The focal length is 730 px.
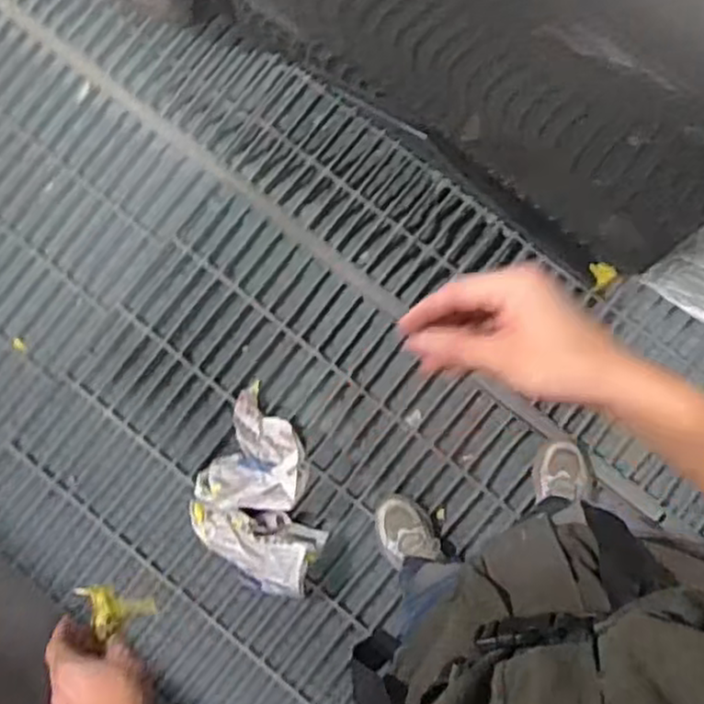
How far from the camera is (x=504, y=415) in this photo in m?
1.490

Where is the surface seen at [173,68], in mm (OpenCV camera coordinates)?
(-399, -632, 1638)

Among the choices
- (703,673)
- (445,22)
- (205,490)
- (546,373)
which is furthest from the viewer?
(205,490)

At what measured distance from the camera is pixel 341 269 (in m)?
1.556

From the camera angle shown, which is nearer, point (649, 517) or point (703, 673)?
point (703, 673)

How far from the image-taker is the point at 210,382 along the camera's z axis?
1.561 metres

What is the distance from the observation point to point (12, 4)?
5.622ft

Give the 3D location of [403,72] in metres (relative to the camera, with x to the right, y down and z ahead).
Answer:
(0.058, -0.319, 0.838)

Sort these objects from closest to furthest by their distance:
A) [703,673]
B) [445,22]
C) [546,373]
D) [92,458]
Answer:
1. [703,673]
2. [546,373]
3. [445,22]
4. [92,458]

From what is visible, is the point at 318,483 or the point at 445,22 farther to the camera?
the point at 318,483

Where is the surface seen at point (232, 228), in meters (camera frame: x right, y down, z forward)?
(-0.256, -0.266, 1.579)

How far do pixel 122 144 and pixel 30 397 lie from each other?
1.928ft

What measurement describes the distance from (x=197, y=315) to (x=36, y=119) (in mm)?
603

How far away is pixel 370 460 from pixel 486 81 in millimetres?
896

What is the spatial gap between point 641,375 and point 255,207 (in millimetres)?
1277

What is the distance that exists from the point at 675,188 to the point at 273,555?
966 mm

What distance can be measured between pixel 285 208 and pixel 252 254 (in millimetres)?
122

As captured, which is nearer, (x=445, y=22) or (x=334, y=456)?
(x=445, y=22)

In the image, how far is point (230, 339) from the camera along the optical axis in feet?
5.125

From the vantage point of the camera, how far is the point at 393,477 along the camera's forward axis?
1521mm

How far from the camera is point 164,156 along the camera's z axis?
1614 millimetres

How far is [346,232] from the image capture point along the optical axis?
62.19 inches

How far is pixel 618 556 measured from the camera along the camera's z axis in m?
0.495
